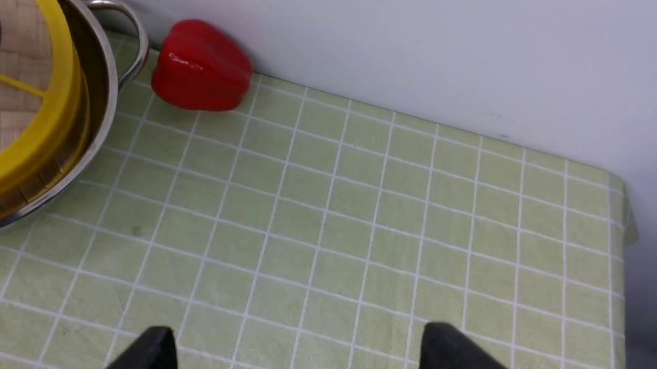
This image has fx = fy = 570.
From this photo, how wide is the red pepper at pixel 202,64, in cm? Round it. 9 cm.
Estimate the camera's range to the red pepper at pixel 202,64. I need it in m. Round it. 0.51 m.
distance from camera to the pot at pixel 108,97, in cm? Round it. 46 cm.
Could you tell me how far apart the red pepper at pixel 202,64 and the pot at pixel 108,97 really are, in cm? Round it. 9 cm.
